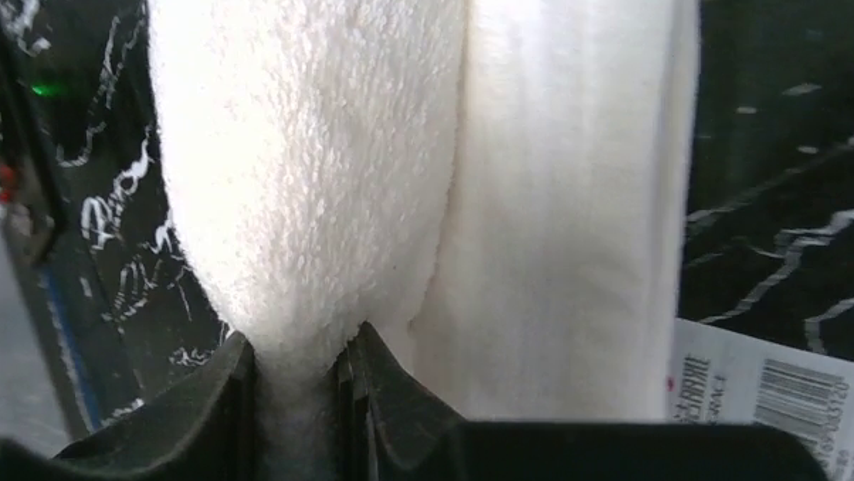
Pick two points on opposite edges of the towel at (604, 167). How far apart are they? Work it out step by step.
Real span ~ 4.5 cm
Edge pixels: (457, 154), (686, 175)
Span in pixels = sqrt((686 - 457)**2 + (175 - 154)**2) = 230 px
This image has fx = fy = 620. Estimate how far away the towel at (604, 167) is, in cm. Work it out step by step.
Distance = focal length * real span / span in pixels = 620 * 4.5 / 230 = 12.1 cm
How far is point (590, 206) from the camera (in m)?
0.118
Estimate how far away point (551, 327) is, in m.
0.125
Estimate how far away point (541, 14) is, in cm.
12.2
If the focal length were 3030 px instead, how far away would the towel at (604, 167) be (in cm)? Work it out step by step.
Distance = focal length * real span / span in pixels = 3030 * 4.5 / 230 = 59.3 cm
